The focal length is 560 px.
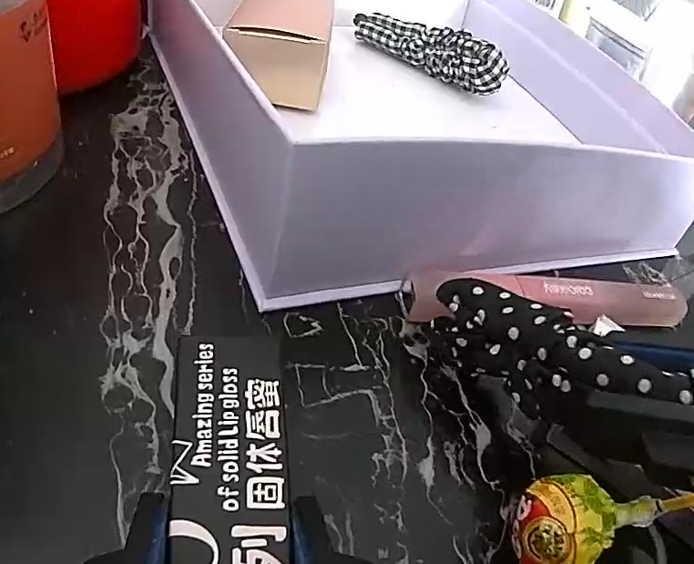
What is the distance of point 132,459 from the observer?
125 mm

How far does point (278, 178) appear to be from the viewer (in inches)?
5.49

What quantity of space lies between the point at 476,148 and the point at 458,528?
4.00 inches

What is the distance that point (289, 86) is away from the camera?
23.6 cm

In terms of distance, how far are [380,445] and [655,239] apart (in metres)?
0.181

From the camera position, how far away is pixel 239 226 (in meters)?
0.177

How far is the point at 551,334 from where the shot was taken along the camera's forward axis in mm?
142

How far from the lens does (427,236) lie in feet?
0.567

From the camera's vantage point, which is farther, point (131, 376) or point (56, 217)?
point (56, 217)

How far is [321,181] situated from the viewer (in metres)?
0.141

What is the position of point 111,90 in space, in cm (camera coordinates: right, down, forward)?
(-10.9, -9.7, 24.5)

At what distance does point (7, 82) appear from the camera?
147 millimetres

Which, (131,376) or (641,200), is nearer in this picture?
(131,376)

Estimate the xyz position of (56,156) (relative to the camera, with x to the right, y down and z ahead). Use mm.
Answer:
(-108, -52, 191)

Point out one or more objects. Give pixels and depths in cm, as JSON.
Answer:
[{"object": "dark marble table", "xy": [7, 443], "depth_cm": 11.8}]

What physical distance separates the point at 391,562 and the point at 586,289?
119 mm

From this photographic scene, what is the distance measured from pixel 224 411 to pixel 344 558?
0.044m
